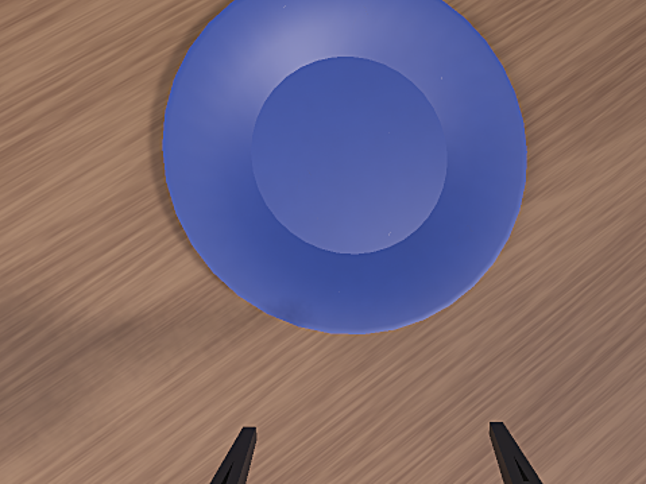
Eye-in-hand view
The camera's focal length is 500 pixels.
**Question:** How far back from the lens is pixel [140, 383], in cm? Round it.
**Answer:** From the lens, pixel [140, 383] is about 26 cm away.

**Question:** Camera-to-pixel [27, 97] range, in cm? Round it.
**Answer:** In this image, the depth of pixel [27, 97] is roughly 25 cm.

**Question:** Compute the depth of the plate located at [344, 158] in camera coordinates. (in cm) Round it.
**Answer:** Along the camera's viewing axis, the plate located at [344, 158] is 27 cm out.

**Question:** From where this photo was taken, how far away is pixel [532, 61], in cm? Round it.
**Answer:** In this image, the depth of pixel [532, 61] is roughly 29 cm.

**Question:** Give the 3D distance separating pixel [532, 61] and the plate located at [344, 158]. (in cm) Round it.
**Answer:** The real-world distance between pixel [532, 61] and the plate located at [344, 158] is approximately 13 cm.

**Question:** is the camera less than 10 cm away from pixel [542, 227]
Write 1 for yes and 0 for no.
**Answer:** 0

